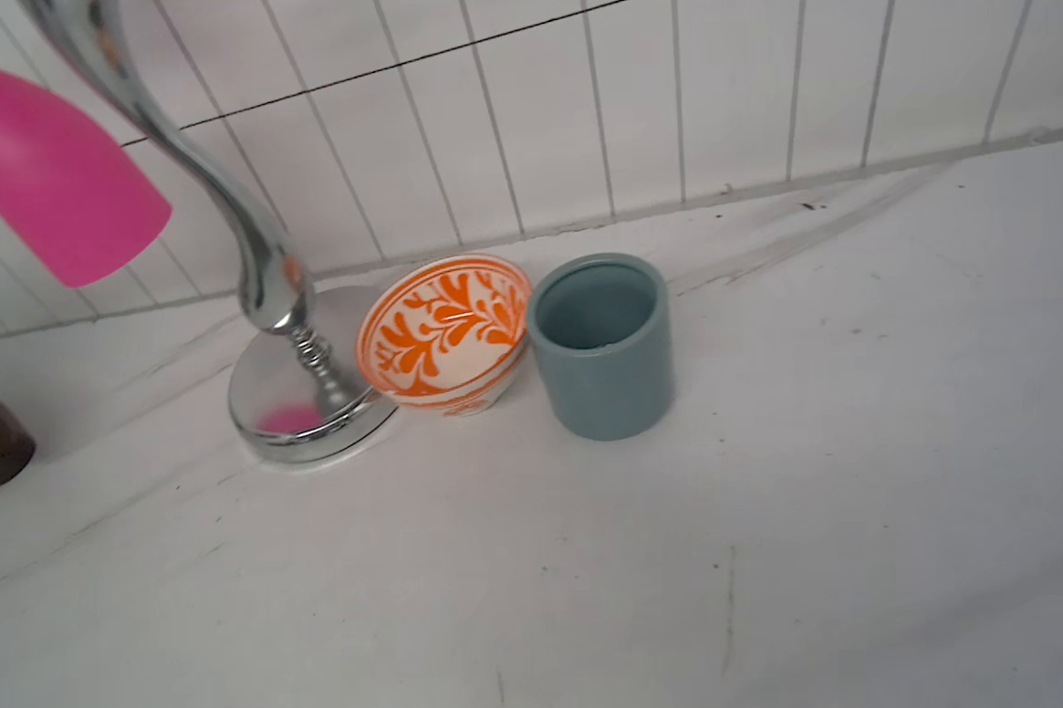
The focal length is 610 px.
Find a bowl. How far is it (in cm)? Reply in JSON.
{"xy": [446, 326], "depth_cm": 42.2}
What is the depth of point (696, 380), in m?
0.367
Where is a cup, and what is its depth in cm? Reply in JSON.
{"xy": [599, 307], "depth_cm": 35.3}
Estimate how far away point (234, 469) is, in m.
0.437
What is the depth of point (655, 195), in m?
0.494
